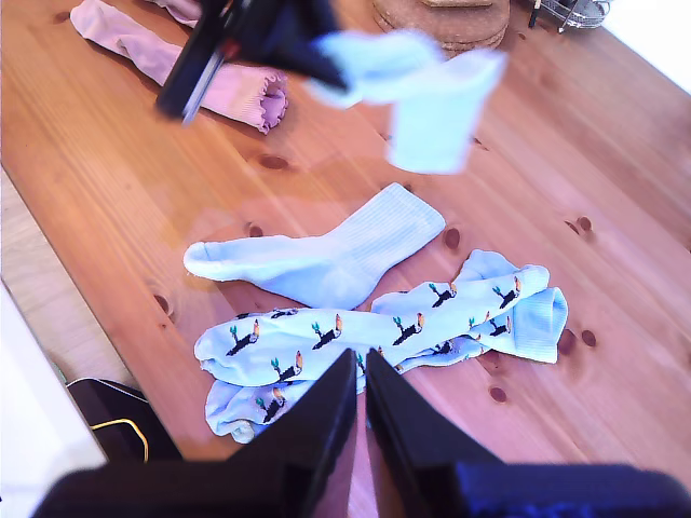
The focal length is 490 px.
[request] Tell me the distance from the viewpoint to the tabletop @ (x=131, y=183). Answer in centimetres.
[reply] Its depth is about 43.4 cm.
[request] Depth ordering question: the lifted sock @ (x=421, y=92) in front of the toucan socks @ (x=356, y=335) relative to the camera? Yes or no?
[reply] Yes
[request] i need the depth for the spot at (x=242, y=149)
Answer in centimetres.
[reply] Around 47.4 cm.
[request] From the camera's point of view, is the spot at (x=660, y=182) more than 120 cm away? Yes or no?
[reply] No
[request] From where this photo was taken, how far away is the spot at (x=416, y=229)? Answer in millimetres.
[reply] The camera is 423 mm from the spot at (x=416, y=229).
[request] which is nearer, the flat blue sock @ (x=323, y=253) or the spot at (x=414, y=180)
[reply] The flat blue sock @ (x=323, y=253).
